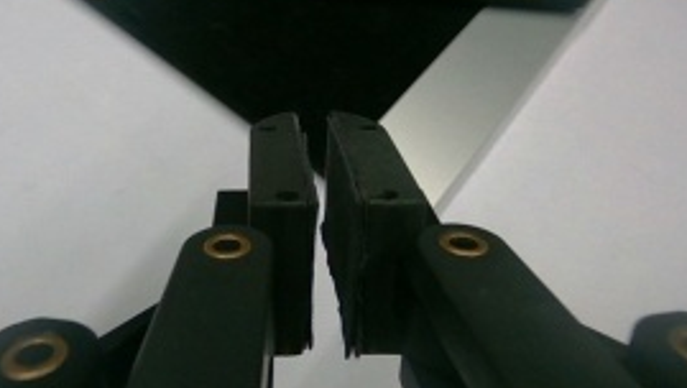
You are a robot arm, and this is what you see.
### camera to the spot at pixel [619, 238] distance pls
Measure in centimeters. Round it. Just the number.
18

### what is distance of the spot at pixel [381, 200] to the camera
Measure in centimeters. Round it. Just the number.
8

### Does the spot at pixel [80, 70] lie beyond 36cm of the camera? Answer yes or no.
No.

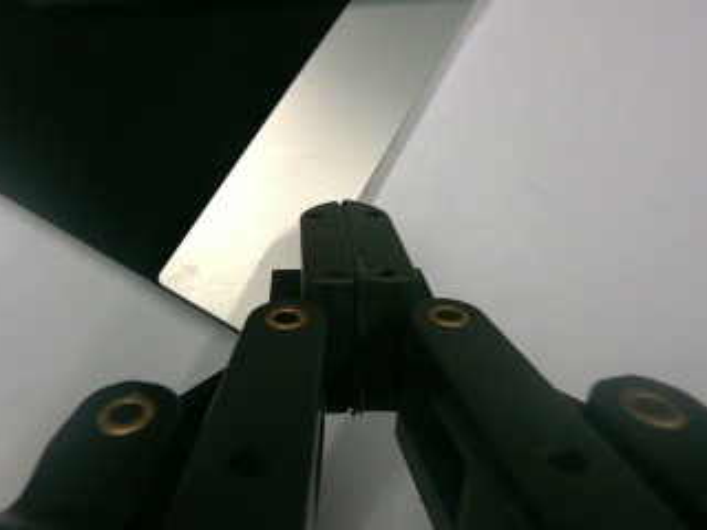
### camera to the spot at pixel [334, 96] distance pls
Measure in centimeters. Round it. Just the number.
13

### what is distance of the spot at pixel [584, 126] to the camera
Measure in centimeters. Round it. Just the number.
14

### Does the spot at pixel [135, 138] lie beyond 7cm of the camera? Answer yes or no.
Yes.

